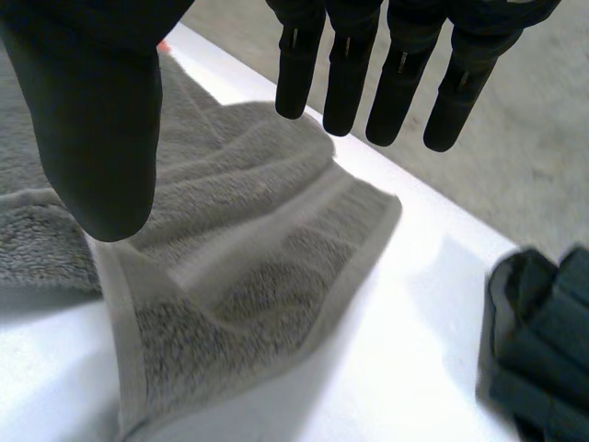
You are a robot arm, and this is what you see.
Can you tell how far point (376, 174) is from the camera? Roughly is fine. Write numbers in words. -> Fifty-three centimetres.
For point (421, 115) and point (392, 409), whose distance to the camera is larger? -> Point (421, 115).
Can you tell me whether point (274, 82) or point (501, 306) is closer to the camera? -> Point (501, 306).
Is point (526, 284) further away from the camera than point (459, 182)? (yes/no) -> No.
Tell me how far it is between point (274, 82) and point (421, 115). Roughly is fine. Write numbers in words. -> Twenty-nine centimetres.
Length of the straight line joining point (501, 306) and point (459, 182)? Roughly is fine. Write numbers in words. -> Thirty-three centimetres.
